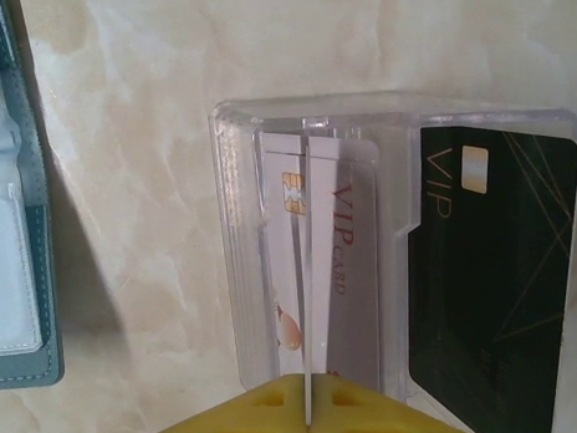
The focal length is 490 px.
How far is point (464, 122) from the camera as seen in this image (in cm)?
11.9

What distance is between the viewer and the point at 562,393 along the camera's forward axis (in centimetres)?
18.7

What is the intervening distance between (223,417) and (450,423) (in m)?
0.10

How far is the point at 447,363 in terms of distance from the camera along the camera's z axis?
0.14 m

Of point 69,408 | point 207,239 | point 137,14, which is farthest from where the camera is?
point 69,408

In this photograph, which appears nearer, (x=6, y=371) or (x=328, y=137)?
(x=328, y=137)

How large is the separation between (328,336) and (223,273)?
0.06 m

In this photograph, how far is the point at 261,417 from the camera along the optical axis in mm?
74

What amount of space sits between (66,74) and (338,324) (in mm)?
112

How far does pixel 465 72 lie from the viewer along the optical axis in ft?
0.50

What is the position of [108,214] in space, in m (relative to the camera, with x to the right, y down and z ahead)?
(-0.060, -0.001, 0.166)

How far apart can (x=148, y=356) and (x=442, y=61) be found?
5.70 inches

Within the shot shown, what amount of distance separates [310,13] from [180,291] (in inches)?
4.03

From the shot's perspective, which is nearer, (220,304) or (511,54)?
(511,54)

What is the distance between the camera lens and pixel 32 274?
0.511 ft

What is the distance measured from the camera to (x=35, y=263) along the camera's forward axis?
158 mm

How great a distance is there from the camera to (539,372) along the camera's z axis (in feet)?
0.36

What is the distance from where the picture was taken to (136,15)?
14.8cm

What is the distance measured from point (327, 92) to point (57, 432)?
164 millimetres

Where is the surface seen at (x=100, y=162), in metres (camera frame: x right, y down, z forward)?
(-0.061, -0.018, 0.161)

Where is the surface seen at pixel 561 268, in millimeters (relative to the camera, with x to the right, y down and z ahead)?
(57, 11, 99)

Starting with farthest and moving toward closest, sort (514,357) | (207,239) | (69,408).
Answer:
1. (69,408)
2. (207,239)
3. (514,357)

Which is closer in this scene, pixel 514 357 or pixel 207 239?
pixel 514 357
